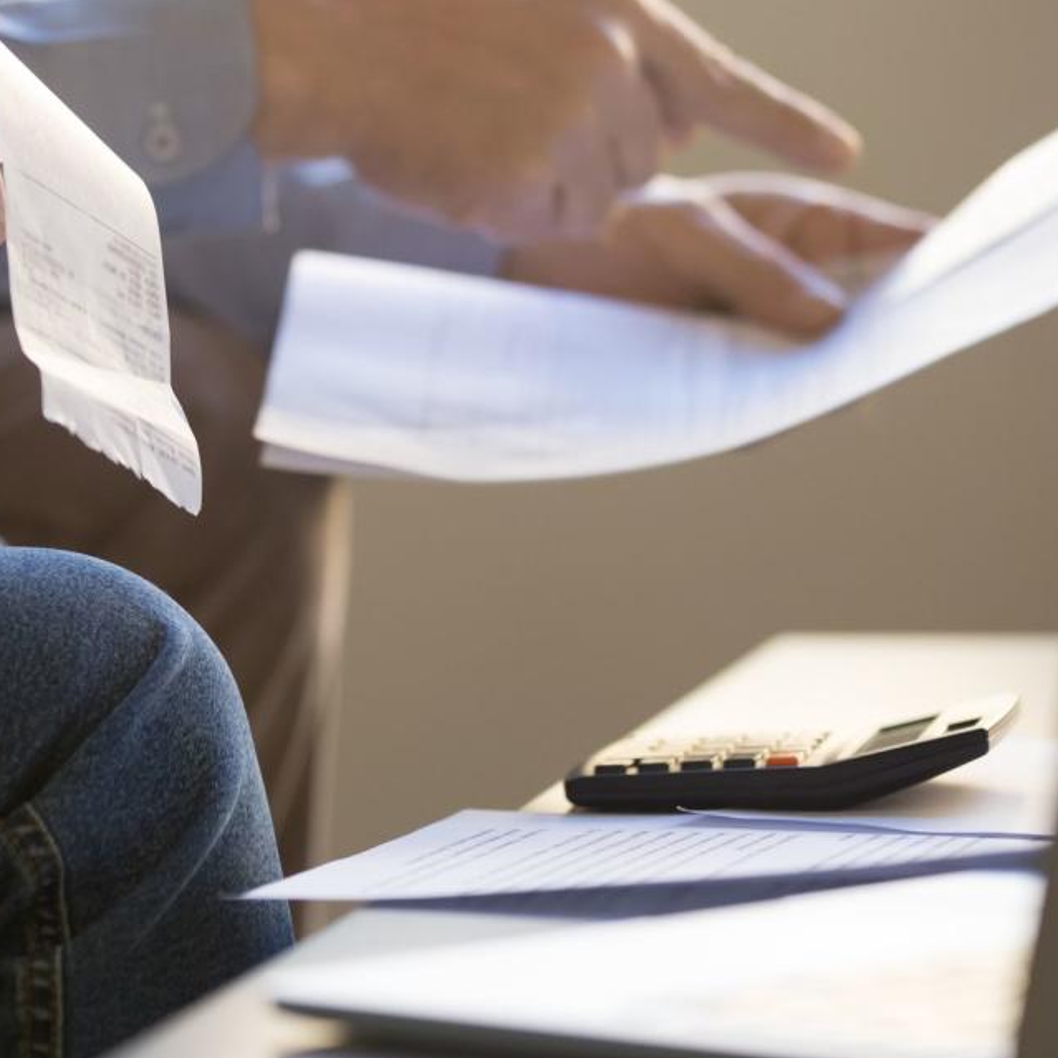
Could you estimate how far the document on table located at (623, 855) is from the camera? No need to be exact. Spell it out.
Nine hundred sixty-four millimetres
